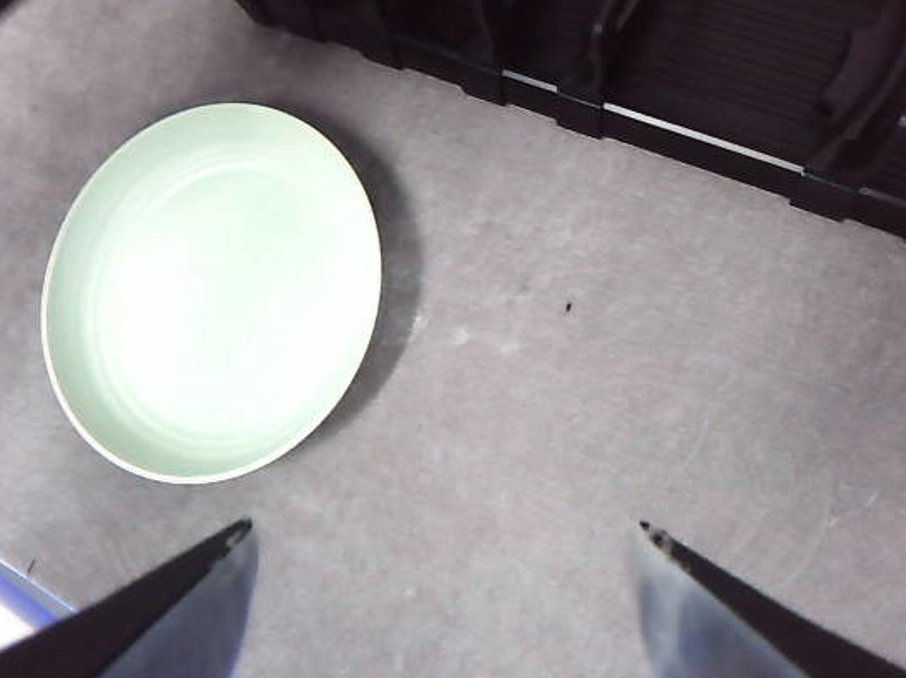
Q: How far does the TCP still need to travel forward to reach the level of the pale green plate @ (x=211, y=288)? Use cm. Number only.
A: 29.2
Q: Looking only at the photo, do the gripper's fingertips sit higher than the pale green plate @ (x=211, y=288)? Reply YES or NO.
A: NO
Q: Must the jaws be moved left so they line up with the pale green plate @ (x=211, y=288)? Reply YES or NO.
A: YES
